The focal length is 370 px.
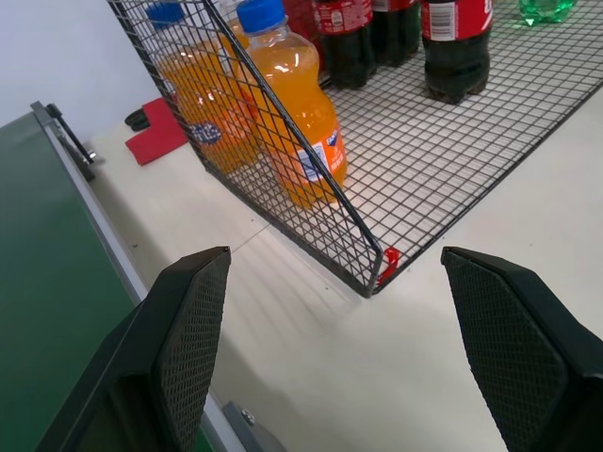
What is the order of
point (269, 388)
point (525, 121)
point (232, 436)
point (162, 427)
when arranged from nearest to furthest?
point (162, 427) < point (232, 436) < point (269, 388) < point (525, 121)

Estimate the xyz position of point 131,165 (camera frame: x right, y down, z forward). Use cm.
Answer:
(-22.3, -8.1, 48.1)

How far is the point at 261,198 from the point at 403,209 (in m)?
0.133

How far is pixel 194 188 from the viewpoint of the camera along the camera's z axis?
15.85 inches

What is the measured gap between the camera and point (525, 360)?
2.64 inches

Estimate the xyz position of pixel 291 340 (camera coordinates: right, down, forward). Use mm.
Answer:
(-7, 75, 248)

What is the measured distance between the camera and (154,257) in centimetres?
34.5

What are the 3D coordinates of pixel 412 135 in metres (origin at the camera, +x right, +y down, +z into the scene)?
(0.106, -0.090, 0.359)

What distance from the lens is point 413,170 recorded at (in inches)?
12.79

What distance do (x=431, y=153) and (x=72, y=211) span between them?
0.310m

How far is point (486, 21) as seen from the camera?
0.316 metres

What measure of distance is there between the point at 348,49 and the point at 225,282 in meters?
0.370

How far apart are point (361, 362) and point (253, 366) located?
70 mm

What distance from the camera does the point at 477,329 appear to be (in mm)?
86

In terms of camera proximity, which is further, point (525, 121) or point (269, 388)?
point (525, 121)

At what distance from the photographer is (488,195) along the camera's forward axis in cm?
28.4

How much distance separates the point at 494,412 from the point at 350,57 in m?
0.400

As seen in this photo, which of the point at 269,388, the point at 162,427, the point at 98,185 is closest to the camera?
the point at 162,427

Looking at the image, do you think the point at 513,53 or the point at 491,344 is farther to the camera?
the point at 513,53

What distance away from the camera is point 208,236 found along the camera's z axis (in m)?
0.343

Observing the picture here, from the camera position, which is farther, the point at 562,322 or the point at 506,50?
the point at 506,50

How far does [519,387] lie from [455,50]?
336mm

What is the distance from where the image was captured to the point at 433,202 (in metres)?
0.293
